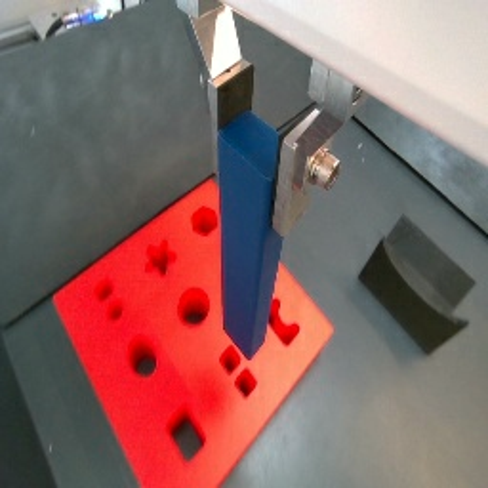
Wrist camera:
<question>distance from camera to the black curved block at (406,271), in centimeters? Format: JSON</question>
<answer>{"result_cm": 44.9}</answer>
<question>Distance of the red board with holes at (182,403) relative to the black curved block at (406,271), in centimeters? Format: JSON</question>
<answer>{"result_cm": 35.8}</answer>
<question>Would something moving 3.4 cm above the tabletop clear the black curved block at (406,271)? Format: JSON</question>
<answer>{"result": false}</answer>
